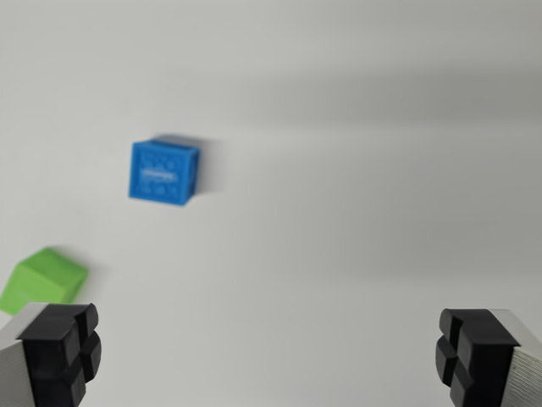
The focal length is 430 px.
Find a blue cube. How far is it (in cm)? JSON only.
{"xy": [164, 167], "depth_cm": 40.8}
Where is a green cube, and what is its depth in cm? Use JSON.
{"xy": [47, 277], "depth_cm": 43.4}
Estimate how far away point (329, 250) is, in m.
0.473
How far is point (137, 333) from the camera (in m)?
0.494
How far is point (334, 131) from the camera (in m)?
0.448
